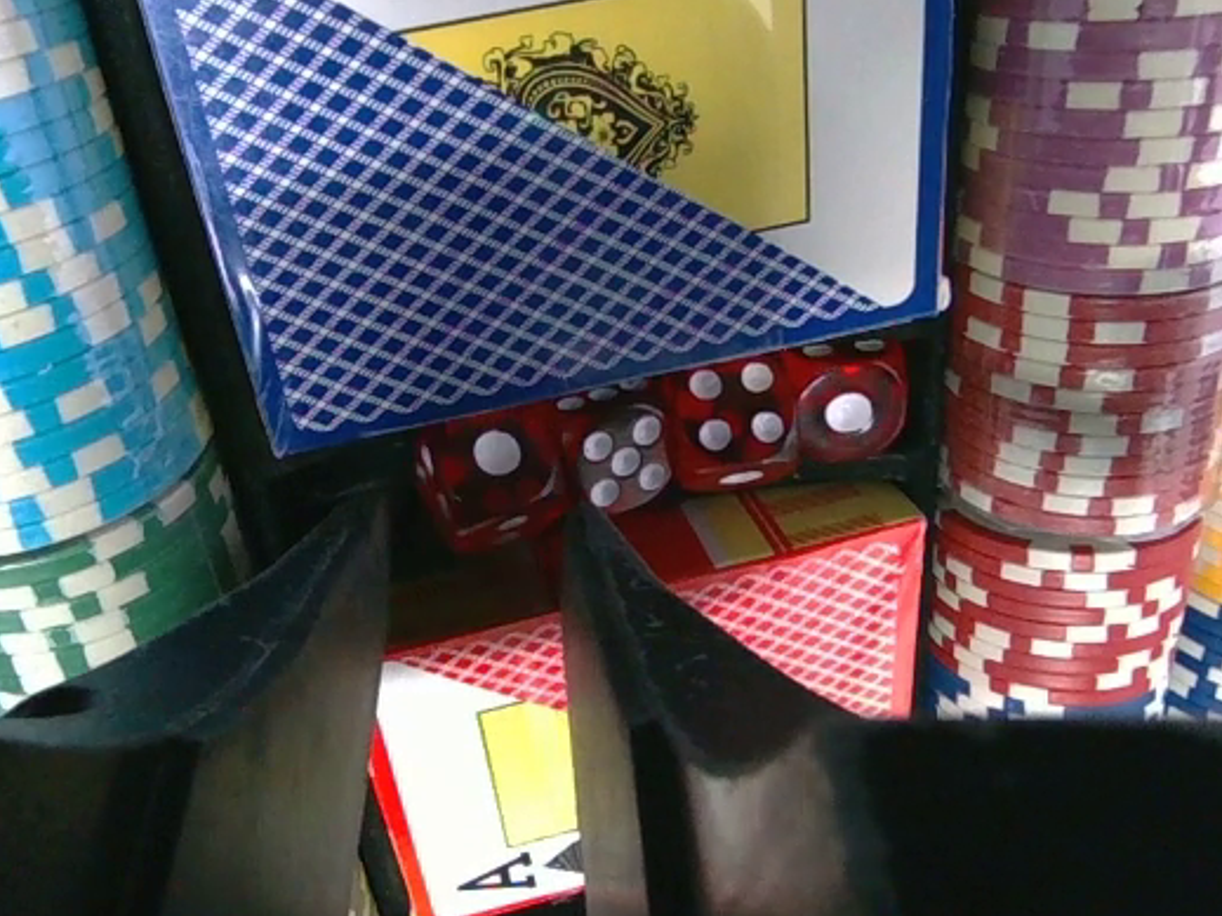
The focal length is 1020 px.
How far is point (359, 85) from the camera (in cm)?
11.1
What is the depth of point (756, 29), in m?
0.12
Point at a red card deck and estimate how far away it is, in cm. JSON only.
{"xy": [806, 603], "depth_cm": 15.8}
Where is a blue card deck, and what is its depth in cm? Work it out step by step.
Location: (512, 133)
Edge pixels: (196, 181), (946, 21)
Span in the image = √((946 - 196)² + (181 - 21)²) = 767 px
Physical span ≈ 8.9 cm
Distance from the camera = focal length · physical span / span in the image = 1020 · 8.9 / 767 = 11.8 cm
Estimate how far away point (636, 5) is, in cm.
11.2
